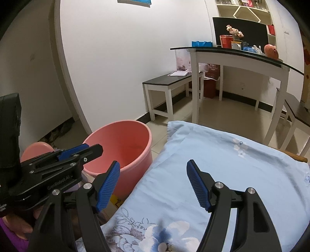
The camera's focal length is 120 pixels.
[request] How far is the bucket @ (x=124, y=139) from me, looking through this camera? Tell me briefly.
[reply] About 43.7cm.
[request] Is the cloth @ (x=223, y=174) less than 13cm out from the lens?
[reply] No
[request] The spot at pixel (x=98, y=189) vs the spot at pixel (x=63, y=79): is the first one nearer the camera?
[reply] Yes
[request] What's the distance from my viewpoint to the spot at pixel (x=182, y=189)? Tell me briefly.
[reply] Somewhere near 21.6cm.
[request] At what distance from the camera does the spot at pixel (x=231, y=142) appear? Tell me briefly.
[reply] Close to 27.5cm.
